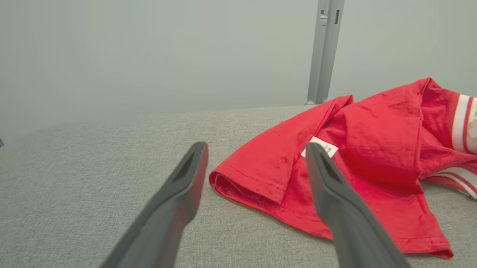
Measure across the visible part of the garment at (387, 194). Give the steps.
Actual size: about 16.2 cm
Edges: (359, 101), (405, 252)
Size in pixels = sqrt((405 - 359)^2 + (252 - 101)^2) = 158 px
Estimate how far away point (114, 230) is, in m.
0.221
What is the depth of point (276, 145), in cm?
25.9
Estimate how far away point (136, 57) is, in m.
0.655
